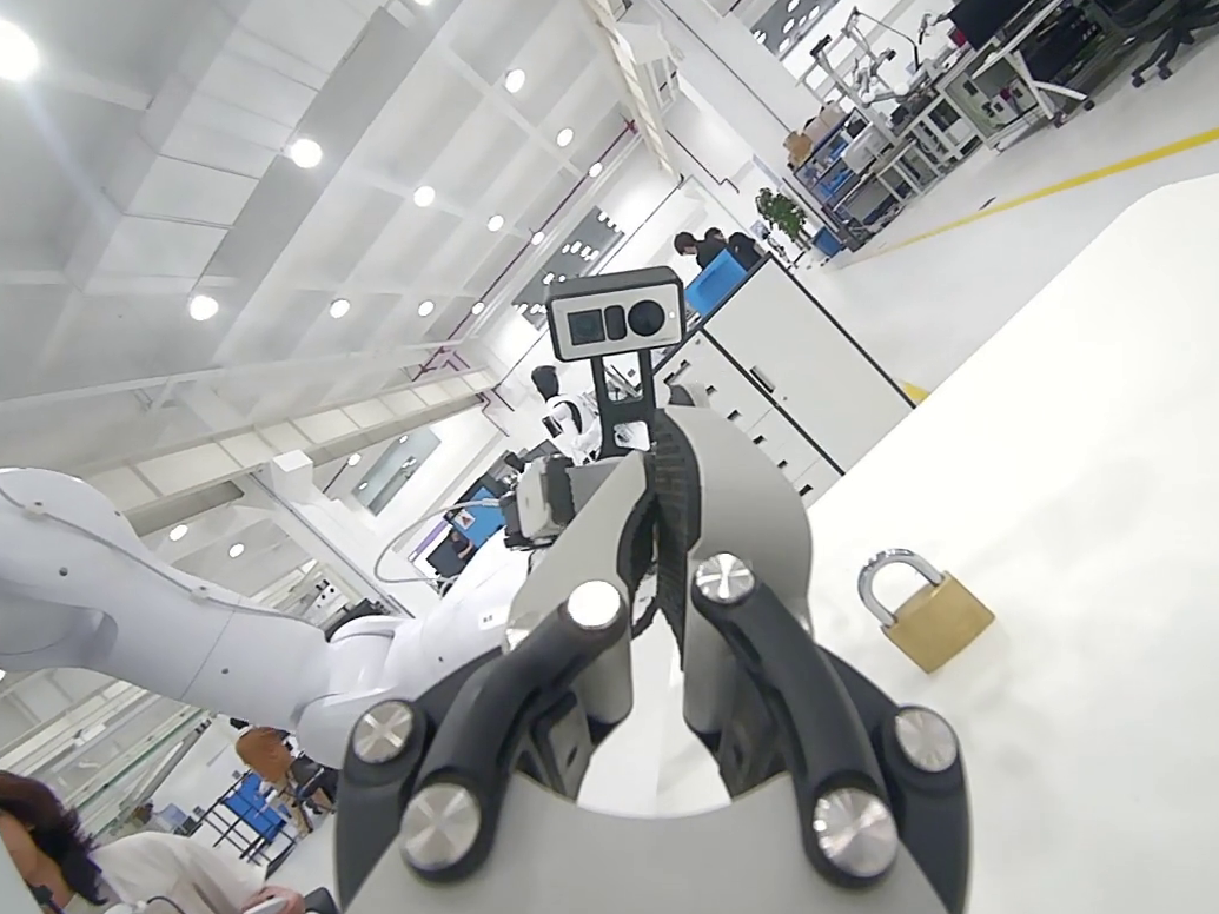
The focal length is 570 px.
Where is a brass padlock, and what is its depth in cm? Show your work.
Location: (936, 622)
Endpoints: (887, 636), (947, 573)
Size in pixels = sqrt((947 - 887)**2 + (636 - 573)**2) = 87 px
Real size ~ 4.5 cm
Distance = focal length * real size / size in pixels = 570 * 4.5 / 87 = 29.5 cm
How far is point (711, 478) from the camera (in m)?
0.11
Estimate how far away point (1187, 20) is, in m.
2.83
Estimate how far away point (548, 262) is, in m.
6.67
